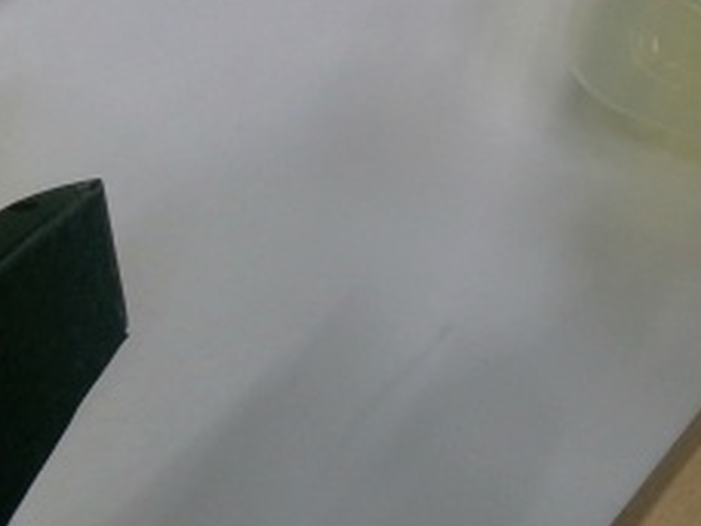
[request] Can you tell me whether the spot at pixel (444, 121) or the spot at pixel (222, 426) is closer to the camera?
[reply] The spot at pixel (222, 426) is in front.
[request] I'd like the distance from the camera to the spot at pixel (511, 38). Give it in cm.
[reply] Roughly 17.2 centimeters.
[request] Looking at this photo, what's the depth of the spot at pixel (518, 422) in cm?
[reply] Its depth is about 12.6 centimeters.
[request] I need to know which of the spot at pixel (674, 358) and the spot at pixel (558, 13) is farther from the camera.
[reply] The spot at pixel (558, 13) is more distant.
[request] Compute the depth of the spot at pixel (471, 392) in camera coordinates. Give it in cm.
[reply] I'd estimate 12.9 centimeters.
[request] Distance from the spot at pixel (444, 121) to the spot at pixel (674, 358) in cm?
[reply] 7.4 centimeters or so.
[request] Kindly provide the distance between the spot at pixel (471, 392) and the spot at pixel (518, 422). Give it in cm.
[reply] Looks like 1.0 centimeters.
